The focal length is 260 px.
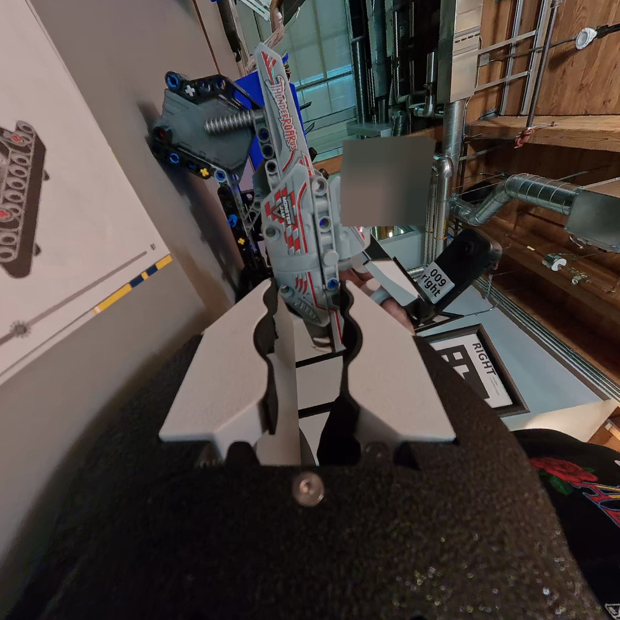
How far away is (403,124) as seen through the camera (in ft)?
14.151

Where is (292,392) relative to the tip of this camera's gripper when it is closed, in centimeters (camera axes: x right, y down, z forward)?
(-2.2, 11.7, 16.9)

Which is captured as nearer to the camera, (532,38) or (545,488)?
(545,488)

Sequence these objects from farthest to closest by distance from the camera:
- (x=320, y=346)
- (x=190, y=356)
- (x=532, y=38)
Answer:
(x=532, y=38) → (x=320, y=346) → (x=190, y=356)

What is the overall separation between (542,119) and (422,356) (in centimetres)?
392.5

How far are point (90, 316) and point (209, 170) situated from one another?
0.109 meters

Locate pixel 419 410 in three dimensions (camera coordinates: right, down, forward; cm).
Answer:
(2.9, 2.7, 6.9)

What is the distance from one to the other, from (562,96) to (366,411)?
4.030 meters

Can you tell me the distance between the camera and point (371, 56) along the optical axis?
4.861m

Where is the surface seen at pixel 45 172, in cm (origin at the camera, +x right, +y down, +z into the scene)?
(-7.9, -4.1, 7.8)

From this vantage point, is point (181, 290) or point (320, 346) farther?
point (320, 346)

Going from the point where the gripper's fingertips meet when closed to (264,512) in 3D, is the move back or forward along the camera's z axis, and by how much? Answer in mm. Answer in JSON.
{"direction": "back", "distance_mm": 106}

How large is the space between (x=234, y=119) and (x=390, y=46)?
19.897 ft

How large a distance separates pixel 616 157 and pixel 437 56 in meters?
2.052

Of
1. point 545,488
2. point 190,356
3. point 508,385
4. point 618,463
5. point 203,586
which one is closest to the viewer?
point 203,586

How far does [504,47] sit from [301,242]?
14.842 ft

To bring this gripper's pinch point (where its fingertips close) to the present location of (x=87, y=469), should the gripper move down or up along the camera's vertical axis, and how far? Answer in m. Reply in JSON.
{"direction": "down", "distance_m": 0.049}

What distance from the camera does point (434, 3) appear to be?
351.5cm

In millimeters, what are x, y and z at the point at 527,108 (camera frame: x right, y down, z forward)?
(2408, -2229, 2885)

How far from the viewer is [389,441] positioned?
64mm

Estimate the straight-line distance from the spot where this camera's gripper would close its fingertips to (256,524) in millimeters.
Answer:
120

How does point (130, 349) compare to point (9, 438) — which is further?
point (130, 349)

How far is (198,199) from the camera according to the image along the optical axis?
18.6cm

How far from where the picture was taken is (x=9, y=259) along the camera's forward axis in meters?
0.063

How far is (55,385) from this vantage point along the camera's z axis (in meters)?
0.066

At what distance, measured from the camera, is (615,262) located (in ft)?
7.897

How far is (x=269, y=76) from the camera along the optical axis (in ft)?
0.416
